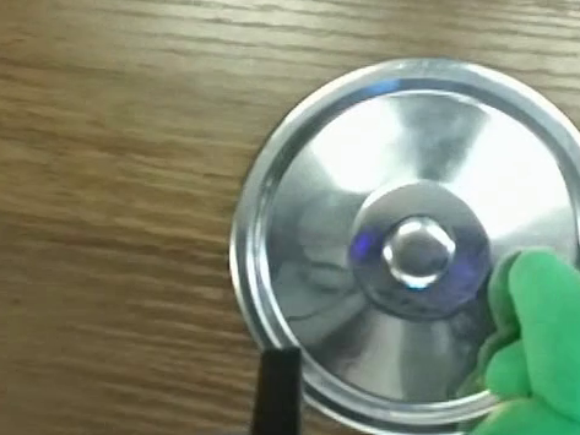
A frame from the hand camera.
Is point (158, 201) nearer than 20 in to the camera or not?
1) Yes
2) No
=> 1
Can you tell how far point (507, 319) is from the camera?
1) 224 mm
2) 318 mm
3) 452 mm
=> 1
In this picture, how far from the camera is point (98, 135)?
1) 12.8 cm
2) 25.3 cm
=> 2
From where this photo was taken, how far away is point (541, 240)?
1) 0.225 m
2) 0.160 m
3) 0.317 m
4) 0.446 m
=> 1
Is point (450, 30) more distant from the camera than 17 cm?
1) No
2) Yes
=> 2
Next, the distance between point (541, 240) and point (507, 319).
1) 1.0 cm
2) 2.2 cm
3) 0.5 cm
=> 2
